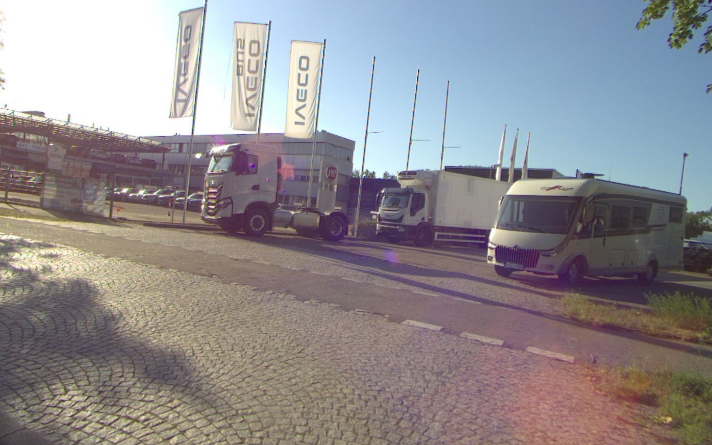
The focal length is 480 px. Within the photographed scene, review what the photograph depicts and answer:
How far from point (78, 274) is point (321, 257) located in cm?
687

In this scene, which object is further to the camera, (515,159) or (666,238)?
(515,159)

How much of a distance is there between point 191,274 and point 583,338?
6114 mm

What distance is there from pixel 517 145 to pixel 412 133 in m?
12.0

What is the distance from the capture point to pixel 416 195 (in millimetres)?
24281

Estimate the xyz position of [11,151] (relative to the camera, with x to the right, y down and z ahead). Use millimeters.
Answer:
(-41203, -8231, 54580)

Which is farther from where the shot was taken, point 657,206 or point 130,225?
point 130,225

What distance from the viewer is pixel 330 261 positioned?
12.1 metres

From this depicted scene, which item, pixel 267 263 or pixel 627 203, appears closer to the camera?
pixel 267 263

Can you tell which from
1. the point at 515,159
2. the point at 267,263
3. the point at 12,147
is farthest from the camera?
the point at 12,147

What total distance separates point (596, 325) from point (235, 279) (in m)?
5.87

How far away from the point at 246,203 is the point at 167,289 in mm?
11196

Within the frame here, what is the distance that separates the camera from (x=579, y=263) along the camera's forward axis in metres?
12.6

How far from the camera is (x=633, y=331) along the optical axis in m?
7.54

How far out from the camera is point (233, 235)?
60.3 ft

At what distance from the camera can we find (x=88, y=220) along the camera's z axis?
1824 centimetres

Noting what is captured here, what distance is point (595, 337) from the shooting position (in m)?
6.89

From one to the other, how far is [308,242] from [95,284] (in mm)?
11984

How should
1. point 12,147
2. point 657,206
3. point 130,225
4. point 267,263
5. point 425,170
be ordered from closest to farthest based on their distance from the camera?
point 267,263 < point 657,206 < point 130,225 < point 425,170 < point 12,147

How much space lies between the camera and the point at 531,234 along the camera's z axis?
12460mm

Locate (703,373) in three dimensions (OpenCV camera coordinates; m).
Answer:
(3.68, 1.54, 5.47)

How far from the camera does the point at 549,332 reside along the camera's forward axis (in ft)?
22.6

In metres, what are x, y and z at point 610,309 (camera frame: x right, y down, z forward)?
(4.49, 1.50, 9.00)
